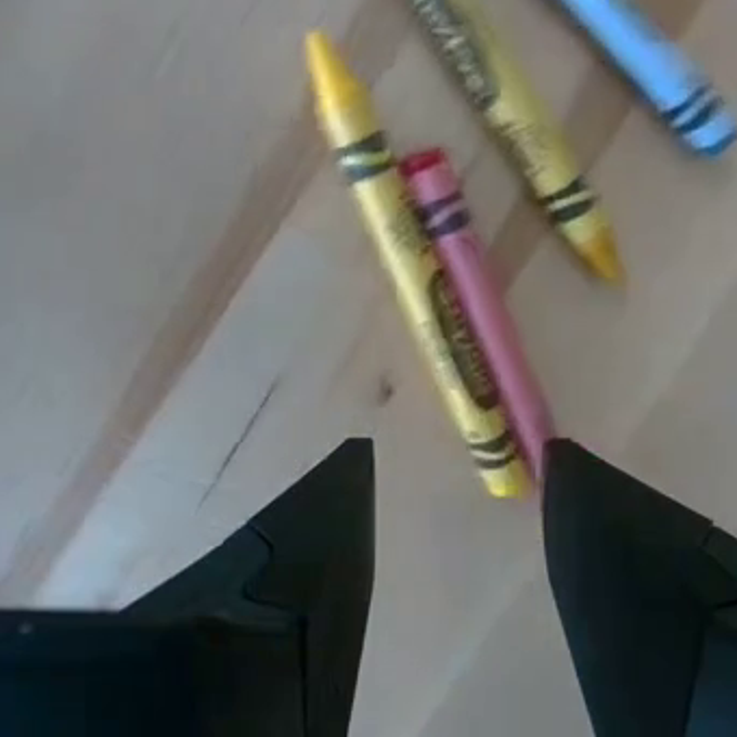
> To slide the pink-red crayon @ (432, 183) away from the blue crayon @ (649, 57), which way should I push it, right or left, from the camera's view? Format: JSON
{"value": "left"}
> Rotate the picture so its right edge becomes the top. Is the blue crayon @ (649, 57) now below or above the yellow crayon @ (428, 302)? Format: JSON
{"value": "above"}
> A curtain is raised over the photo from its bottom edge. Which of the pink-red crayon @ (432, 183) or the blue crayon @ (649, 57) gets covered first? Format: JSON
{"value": "the pink-red crayon"}
